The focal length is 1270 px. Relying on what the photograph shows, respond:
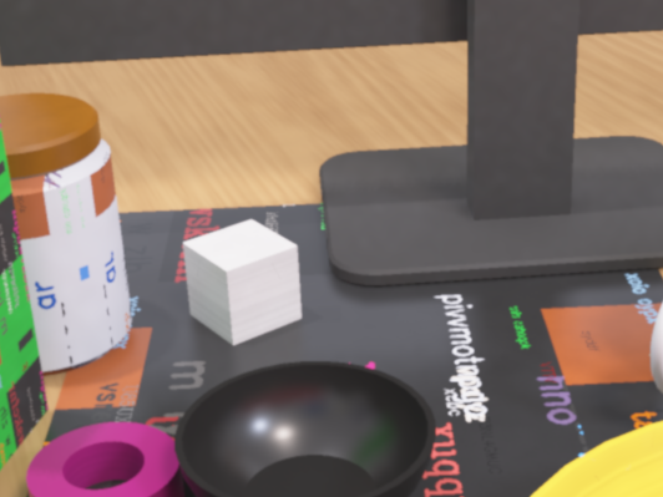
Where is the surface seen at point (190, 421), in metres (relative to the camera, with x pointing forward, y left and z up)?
(0.501, 0.055, -0.068)

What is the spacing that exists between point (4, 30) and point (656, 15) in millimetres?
350

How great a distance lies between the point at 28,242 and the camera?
0.56 meters

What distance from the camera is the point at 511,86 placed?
0.68 m

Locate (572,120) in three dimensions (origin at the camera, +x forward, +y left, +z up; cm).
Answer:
(68.6, -13.1, 6.9)

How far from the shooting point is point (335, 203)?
73.8cm

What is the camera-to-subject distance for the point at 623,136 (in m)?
0.81

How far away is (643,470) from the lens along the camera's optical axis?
45.8 cm

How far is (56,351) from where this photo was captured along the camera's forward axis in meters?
0.59

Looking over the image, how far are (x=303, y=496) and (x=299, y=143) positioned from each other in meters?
0.39

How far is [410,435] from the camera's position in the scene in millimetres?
508

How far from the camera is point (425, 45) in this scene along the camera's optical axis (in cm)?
103.7

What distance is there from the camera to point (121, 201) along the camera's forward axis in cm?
78.0

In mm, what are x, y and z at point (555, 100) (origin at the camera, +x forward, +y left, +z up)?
(680, -120, 80)
